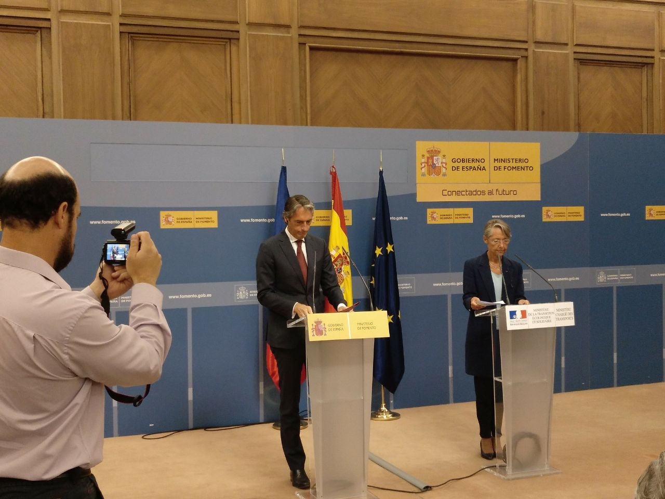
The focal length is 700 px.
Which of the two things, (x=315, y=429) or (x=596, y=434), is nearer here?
(x=315, y=429)

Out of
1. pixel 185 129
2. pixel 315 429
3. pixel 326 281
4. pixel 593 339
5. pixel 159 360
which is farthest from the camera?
pixel 593 339

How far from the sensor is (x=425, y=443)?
4.98 meters

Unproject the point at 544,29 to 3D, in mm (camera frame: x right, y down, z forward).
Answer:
(2272, -2356, 7516)

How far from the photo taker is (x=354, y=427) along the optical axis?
12.5 feet

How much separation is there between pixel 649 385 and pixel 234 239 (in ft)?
13.6

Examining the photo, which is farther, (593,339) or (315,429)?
(593,339)

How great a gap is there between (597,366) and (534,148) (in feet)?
6.90

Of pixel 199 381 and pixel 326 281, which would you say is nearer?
pixel 326 281

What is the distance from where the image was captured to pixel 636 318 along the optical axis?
6637 mm

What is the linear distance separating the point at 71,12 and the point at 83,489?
5.70m

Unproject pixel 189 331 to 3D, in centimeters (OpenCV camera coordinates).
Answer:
(-110, 63, 537)

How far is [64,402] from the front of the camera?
4.74 ft

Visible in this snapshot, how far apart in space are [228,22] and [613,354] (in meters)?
4.78

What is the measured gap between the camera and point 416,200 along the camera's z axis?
19.7 ft

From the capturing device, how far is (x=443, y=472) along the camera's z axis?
4320 mm

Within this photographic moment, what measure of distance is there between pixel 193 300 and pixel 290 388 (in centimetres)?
153

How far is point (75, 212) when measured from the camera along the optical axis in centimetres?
152

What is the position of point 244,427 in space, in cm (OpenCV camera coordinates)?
(-69, 139, 549)

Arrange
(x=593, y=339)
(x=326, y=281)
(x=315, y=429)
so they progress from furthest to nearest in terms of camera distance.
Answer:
1. (x=593, y=339)
2. (x=326, y=281)
3. (x=315, y=429)

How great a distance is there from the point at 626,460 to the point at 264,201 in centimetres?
317

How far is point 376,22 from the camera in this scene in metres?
7.00

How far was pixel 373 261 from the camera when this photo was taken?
577cm
